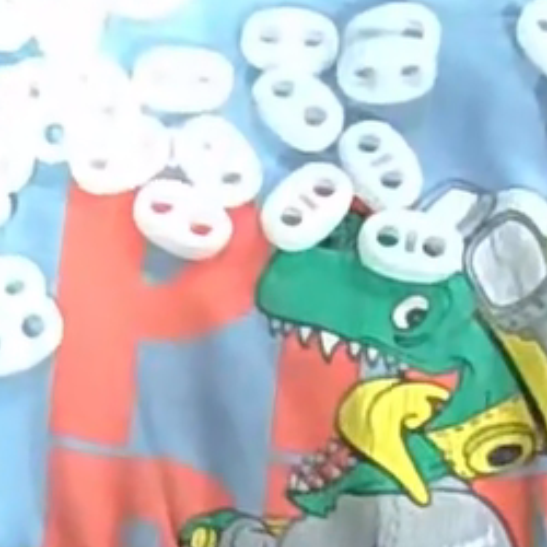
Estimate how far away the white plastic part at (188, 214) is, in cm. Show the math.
Edge pixels: (133, 220), (231, 220)
True size ≈ 2.2 cm
Apparent size = 231 - 133 = 98 px
Focal length ≈ 1240 px
Depth = focal length · true size / apparent size = 1240 · 2.2 / 98 = 27.8 cm
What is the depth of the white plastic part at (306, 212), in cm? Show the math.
Edge pixels: (343, 170), (270, 243)
True size ≈ 2.3 cm
Apparent size = √((343 - 270)² + (243 - 170)²) = 103 px
Depth = focal length · true size / apparent size = 1240 · 2.3 / 103 = 27.7 cm
